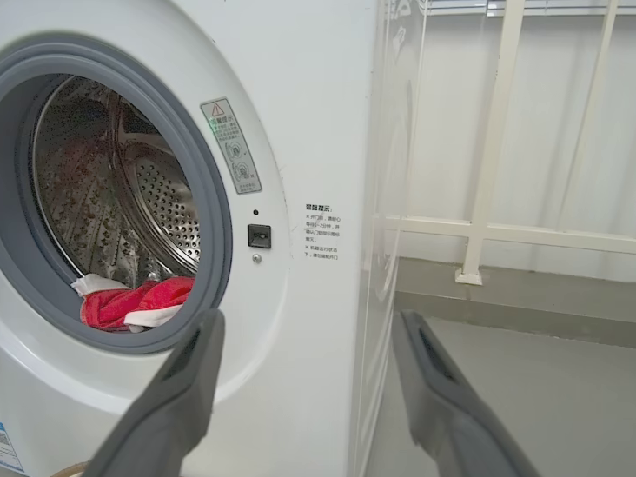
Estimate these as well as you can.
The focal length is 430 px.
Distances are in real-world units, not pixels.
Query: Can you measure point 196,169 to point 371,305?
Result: About 21.6cm.
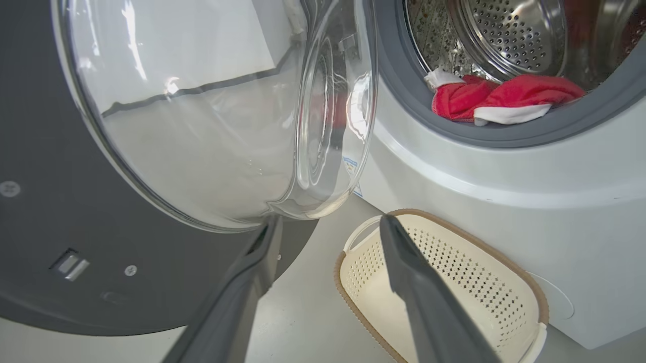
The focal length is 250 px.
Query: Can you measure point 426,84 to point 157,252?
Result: About 42.5cm.
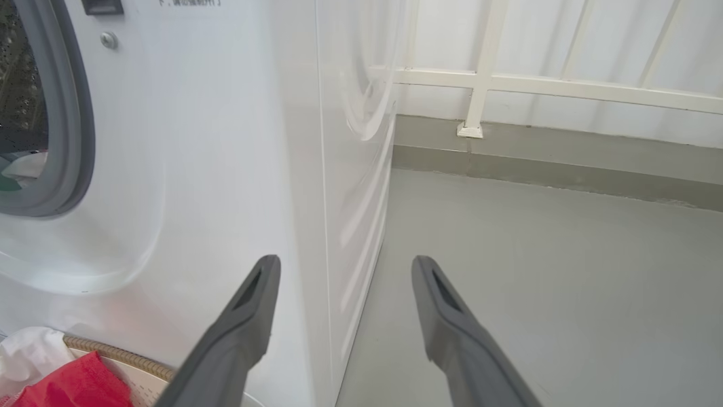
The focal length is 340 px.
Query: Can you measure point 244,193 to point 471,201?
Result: About 76.5cm.
